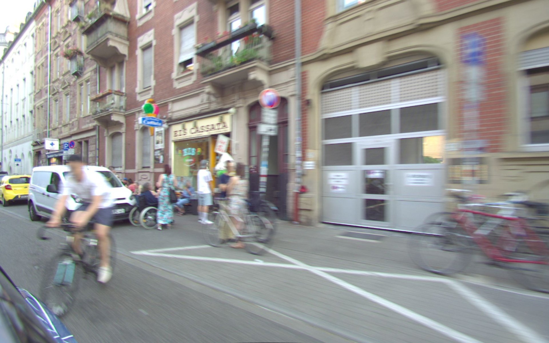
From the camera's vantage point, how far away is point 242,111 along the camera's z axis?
9.19m

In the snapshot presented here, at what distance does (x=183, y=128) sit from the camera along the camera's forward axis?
11.2 metres

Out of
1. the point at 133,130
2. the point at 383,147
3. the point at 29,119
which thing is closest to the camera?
the point at 383,147

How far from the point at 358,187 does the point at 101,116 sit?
538 inches

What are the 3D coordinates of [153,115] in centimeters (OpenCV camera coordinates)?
(-474, -217, 1158)

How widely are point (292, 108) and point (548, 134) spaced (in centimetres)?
531

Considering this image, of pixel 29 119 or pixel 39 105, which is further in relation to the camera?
pixel 29 119

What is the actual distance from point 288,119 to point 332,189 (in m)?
2.37

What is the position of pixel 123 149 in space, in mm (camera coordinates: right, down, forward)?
(-7466, -1064, 14464)

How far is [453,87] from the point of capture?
221 inches

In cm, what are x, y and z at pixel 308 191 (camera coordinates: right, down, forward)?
(103, 53, 762)

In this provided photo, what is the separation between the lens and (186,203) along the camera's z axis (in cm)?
996

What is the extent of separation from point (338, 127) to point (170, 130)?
6881 millimetres

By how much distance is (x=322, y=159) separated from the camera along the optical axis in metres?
7.63

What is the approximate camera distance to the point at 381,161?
21.8ft

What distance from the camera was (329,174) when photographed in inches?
297

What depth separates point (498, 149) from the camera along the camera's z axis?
513 cm

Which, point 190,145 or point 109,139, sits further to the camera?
point 109,139

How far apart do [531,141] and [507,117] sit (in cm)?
60

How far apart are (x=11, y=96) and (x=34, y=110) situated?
11.8 metres

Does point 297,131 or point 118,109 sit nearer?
point 297,131

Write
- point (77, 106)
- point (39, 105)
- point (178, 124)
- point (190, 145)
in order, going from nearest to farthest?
point (178, 124) < point (190, 145) < point (77, 106) < point (39, 105)

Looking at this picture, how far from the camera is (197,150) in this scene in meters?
10.6
